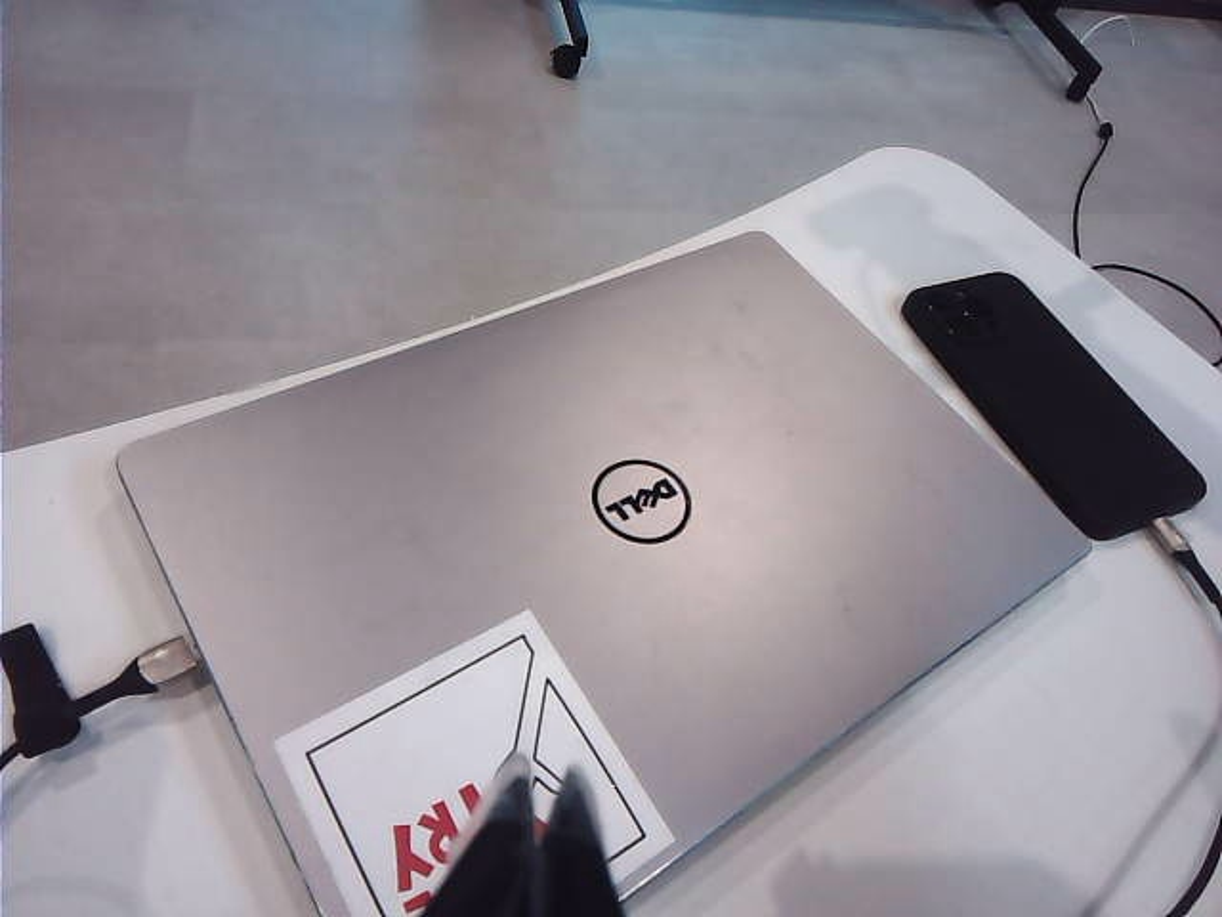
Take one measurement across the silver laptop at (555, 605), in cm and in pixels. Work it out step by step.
Physical span ~ 32.5 cm
Endpoints: (231, 718), (994, 454)
Apparent span = sqrt((994 - 231)**2 + (718 - 454)**2) = 807 px
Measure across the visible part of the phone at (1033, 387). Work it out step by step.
Physical span ~ 16.0 cm
Endpoints: (939, 285), (1154, 516)
Apparent span = sqrt((1154 - 939)**2 + (516 - 285)**2) = 316 px
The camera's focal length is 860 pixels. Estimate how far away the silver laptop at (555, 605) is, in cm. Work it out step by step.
Distance from the camera = focal length * physical span / apparent span = 860 * 32.5 / 807 = 34.6 cm
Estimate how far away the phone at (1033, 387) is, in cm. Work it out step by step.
Distance from the camera = focal length * physical span / apparent span = 860 * 16.0 / 316 = 43.5 cm
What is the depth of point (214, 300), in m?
1.305
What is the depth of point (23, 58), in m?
1.581
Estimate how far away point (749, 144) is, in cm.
180.5
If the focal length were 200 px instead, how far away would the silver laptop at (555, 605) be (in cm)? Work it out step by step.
Distance from the camera = focal length * physical span / apparent span = 200 * 32.5 / 807 = 8.1 cm
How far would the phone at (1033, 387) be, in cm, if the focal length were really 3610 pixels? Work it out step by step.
Distance from the camera = focal length * physical span / apparent span = 3610 * 16.0 / 316 = 182.8 cm
